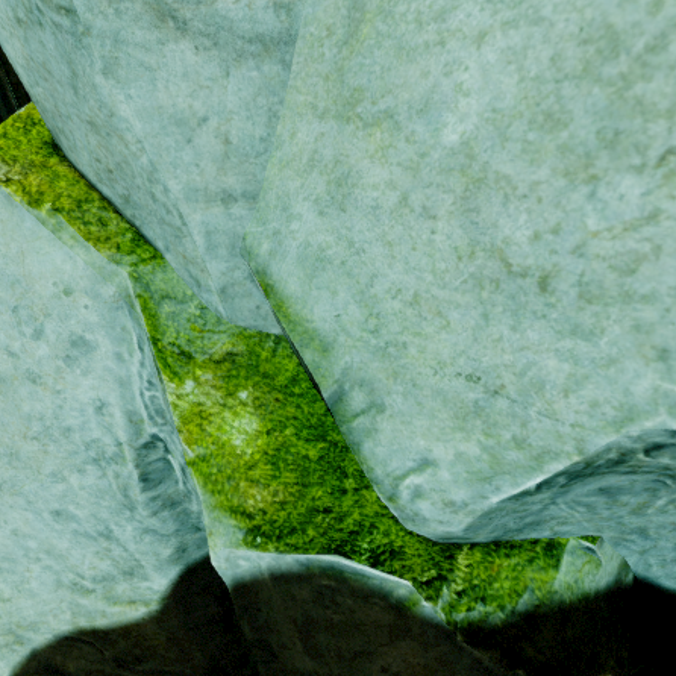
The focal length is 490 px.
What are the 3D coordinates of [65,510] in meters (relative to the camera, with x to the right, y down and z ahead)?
(-0.96, 0.59, 1.80)

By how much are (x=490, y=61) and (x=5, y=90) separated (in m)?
30.0

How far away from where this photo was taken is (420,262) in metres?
0.98

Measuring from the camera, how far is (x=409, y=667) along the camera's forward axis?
4.06ft

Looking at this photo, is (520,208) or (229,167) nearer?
(520,208)

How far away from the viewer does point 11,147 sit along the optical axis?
4.64 ft

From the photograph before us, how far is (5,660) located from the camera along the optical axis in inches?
83.6

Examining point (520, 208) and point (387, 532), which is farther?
point (387, 532)

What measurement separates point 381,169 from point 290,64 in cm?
35

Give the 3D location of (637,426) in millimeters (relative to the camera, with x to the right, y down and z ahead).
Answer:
(505, 145, 820)

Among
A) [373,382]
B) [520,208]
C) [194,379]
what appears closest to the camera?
[520,208]

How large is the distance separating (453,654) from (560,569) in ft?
1.05

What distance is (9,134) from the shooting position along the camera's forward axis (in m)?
1.45

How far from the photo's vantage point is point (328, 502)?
50.3 inches

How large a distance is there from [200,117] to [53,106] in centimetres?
48

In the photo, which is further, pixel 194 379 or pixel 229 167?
pixel 194 379

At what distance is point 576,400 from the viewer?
33.9 inches

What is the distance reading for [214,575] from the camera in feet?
6.55

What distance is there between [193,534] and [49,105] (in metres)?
1.48

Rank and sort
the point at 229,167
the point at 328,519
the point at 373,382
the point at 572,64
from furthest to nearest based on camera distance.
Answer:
the point at 328,519 > the point at 229,167 > the point at 373,382 > the point at 572,64

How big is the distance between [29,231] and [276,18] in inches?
34.6

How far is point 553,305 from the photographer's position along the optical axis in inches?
33.1

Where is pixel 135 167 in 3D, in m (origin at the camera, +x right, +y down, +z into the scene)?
(-0.50, -0.43, 1.19)
